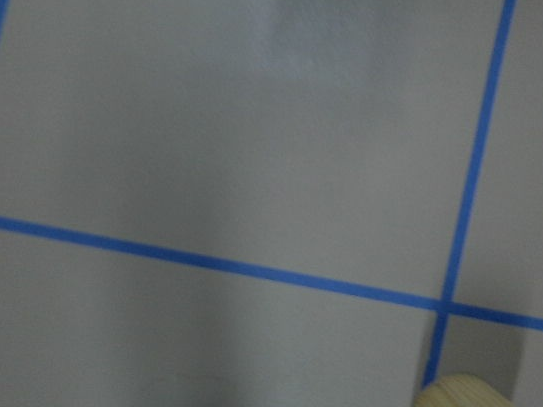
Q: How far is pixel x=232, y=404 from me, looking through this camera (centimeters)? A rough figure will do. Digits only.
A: 37
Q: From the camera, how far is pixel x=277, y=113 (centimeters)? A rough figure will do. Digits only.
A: 37
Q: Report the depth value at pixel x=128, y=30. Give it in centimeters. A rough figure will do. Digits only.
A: 37
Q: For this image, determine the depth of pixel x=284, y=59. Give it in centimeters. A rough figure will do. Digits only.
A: 37
